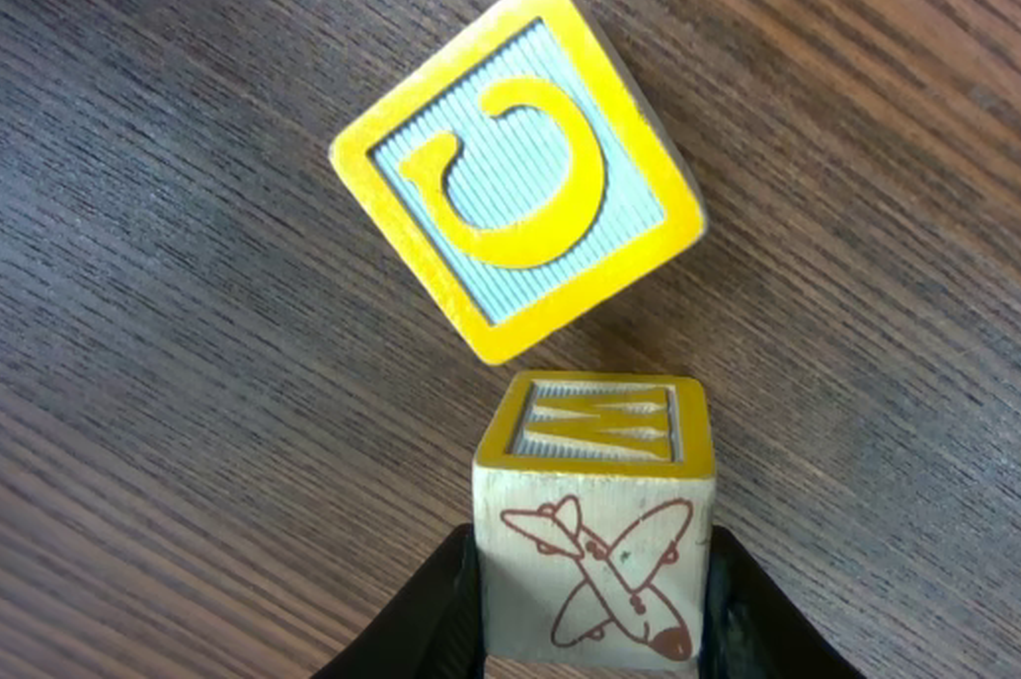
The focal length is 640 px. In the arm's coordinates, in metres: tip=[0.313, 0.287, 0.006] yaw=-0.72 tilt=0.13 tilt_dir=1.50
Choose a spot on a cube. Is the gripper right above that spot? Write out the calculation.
Cube: pixel (593, 462)
Spot straight below the gripper: (592, 557)
Error right in the picture ≈ 0.001 m
Error up in the picture ≈ 0.021 m
Picture right, in the arm's axes = (cos(yaw), sin(yaw)) = (cos(-0.72), sin(-0.72)) = (0.752, -0.659)
Picture up, in the arm's axes = (-sin(yaw), cos(yaw)) = (0.659, 0.752)
Move = error right × picture right + error up × picture up = 0.001 × (0.752, -0.659) + 0.021 × (0.659, 0.752) = (0.015, 0.015) m
New position = tip + move = (0.313, 0.287) + (0.015, 0.015) = (0.328, 0.302) m
Length of the move = √(0.015² + 0.015²) = 0.021 m
Lined up (within 0.02 m)? 0.021 ≥ 0.02, so no
